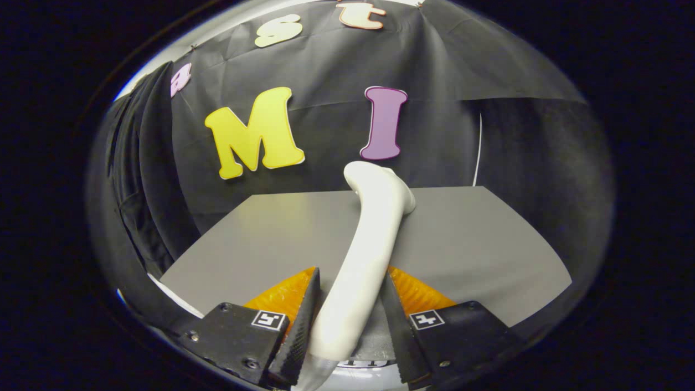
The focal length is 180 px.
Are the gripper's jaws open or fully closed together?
Open, not fully closed
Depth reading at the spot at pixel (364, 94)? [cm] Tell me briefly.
45.9 cm from the camera.
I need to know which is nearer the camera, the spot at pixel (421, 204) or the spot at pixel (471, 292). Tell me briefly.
The spot at pixel (471, 292), it seems.
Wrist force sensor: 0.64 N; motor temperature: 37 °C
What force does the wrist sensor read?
0.64 N
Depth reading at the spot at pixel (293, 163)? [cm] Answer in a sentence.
The spot at pixel (293, 163) sits about 56.5 cm away.
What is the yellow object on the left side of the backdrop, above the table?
A letter M
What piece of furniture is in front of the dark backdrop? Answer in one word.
Table
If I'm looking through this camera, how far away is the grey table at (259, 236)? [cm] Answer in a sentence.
The camera is 21.0 cm from the grey table at (259, 236).
